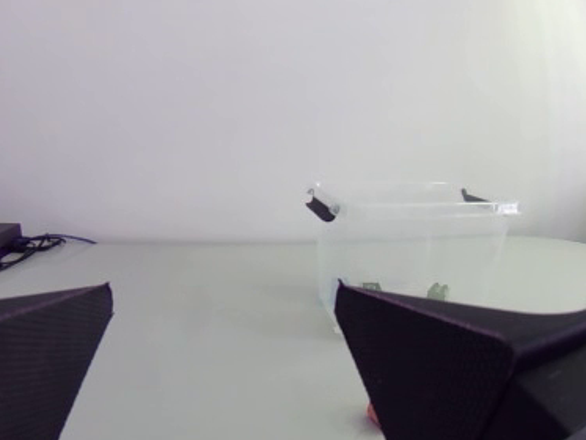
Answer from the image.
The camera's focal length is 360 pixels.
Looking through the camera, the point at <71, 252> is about 26.3 in away.
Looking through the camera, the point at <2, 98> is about 24.4 in away.
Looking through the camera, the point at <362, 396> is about 13.0 in away.
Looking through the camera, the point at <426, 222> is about 15.4 in away.
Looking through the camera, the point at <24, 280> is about 20.0 in away.
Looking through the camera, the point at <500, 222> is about 16.6 in away.
